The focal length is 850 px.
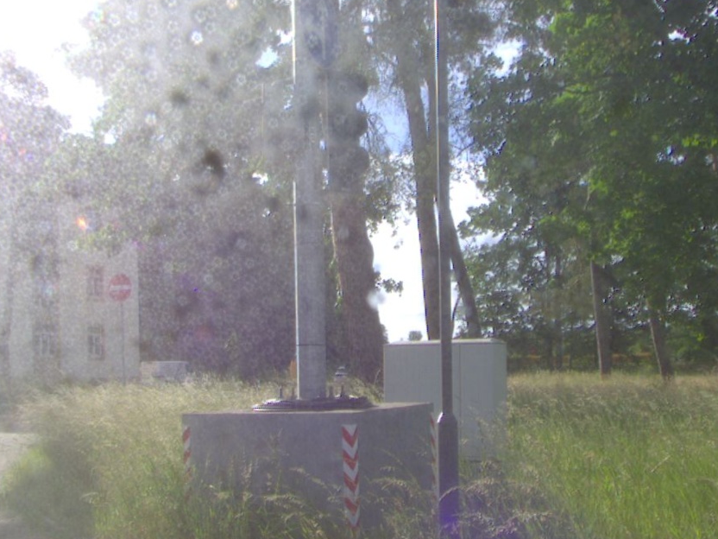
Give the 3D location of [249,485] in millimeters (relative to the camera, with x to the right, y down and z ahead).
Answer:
(-746, 1405, 5611)

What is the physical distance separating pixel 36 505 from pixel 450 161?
578 centimetres

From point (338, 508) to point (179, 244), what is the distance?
20.1 meters

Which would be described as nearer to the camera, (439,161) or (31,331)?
(439,161)

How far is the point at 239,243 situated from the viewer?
795 inches

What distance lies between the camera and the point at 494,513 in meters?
5.80

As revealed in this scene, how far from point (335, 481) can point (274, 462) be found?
0.44m

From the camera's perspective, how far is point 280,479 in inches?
219

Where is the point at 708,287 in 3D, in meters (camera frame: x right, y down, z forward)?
(7.22, 0.40, 18.09)

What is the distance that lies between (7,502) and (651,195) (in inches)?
508

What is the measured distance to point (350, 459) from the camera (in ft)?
17.7

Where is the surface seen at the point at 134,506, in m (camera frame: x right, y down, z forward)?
(-1.67, 1.68, 6.07)

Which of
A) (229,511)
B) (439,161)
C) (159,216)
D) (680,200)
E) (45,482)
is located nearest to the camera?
(439,161)

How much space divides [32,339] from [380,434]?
45.2 metres

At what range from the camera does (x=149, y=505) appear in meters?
6.05

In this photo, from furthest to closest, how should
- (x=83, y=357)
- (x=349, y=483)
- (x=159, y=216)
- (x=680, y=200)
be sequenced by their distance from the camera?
1. (x=83, y=357)
2. (x=159, y=216)
3. (x=680, y=200)
4. (x=349, y=483)

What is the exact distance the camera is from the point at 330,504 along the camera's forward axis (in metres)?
5.38

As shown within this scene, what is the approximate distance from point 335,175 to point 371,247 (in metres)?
6.82

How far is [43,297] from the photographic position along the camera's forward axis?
48.1 m

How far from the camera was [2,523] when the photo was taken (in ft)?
26.2

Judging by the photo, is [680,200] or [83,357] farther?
[83,357]

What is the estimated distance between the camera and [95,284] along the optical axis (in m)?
52.2

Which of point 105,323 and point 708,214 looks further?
point 105,323
